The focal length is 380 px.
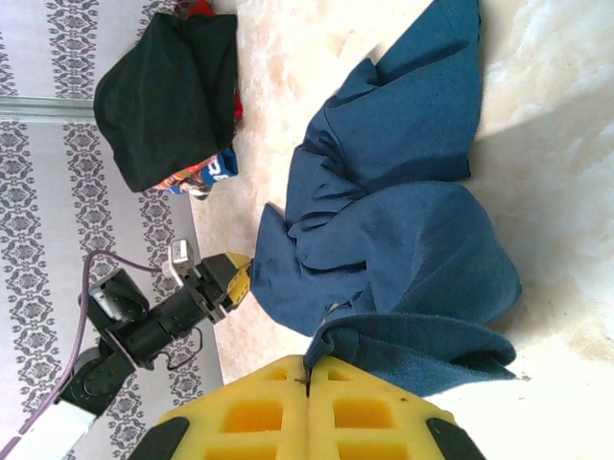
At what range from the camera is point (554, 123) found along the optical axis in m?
0.226

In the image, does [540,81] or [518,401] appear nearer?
[540,81]

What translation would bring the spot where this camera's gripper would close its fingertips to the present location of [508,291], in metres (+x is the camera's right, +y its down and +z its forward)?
(0.118, -0.001, 0.128)

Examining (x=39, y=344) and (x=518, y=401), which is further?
(x=39, y=344)

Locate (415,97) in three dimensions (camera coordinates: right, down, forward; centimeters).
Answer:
(8.4, -10.6, 29.0)

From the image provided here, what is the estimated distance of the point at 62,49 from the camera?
667 mm

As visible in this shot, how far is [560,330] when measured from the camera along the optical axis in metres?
0.238

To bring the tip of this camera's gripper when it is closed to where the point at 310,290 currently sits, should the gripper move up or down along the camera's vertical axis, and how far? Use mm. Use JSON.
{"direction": "down", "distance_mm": 30}

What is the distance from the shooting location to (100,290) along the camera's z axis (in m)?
0.472

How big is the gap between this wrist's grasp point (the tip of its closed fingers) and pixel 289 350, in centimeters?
49.0

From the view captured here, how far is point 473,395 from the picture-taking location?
0.299 meters

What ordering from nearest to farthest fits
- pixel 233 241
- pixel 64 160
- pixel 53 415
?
1. pixel 53 415
2. pixel 233 241
3. pixel 64 160

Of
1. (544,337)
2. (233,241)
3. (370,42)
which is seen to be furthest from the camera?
(233,241)

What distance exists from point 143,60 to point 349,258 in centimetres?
45.4

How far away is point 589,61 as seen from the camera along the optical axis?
208 millimetres

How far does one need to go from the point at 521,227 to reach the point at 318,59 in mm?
280

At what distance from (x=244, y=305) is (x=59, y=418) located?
12.44 inches

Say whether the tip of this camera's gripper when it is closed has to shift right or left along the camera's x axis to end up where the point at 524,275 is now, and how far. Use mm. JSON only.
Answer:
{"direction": "right", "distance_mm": 146}

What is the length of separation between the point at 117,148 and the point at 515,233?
0.639 m

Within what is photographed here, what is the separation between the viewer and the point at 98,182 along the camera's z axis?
2.799 ft

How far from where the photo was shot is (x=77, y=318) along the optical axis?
30.88 inches

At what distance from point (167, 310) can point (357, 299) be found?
10.91 inches

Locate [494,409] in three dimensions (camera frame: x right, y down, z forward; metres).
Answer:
(0.143, 0.134, 0.286)

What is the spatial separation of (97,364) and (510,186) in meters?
0.487

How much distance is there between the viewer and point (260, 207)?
57.9 centimetres

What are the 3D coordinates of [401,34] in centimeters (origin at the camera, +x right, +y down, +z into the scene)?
(7.9, -16.8, 31.3)

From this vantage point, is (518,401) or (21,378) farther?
(21,378)
